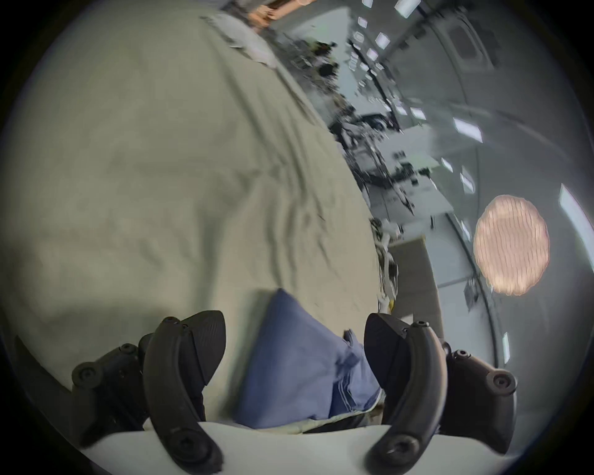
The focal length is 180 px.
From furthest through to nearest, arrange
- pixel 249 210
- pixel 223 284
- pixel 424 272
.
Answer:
1. pixel 424 272
2. pixel 249 210
3. pixel 223 284

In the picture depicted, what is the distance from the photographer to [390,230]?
100.5 cm

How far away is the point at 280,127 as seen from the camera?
1.048 feet

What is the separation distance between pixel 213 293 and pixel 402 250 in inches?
57.36

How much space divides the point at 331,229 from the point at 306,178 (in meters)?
0.12

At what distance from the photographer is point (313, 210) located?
33.3cm

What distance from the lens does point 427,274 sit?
39.34 inches

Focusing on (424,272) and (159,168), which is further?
(424,272)

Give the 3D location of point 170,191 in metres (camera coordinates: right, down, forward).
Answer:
(-0.103, -0.038, 0.115)

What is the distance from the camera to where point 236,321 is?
137mm

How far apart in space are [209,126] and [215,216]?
11.6 cm

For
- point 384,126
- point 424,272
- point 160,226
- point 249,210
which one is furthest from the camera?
point 384,126

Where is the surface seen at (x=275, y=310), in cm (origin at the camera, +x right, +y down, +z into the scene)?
(-2.2, 7.4, 16.9)

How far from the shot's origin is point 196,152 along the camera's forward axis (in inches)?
5.64

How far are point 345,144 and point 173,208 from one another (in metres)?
4.05

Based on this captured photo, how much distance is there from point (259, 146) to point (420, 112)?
26.330ft

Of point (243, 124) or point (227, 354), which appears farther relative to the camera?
point (243, 124)

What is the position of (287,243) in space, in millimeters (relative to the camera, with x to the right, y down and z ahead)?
(-13, 7, 232)

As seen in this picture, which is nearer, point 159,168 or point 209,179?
point 159,168

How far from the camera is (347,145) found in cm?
343.6

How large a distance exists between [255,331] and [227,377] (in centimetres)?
5.4

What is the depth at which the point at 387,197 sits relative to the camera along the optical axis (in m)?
3.60

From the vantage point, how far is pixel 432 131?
13.327 feet
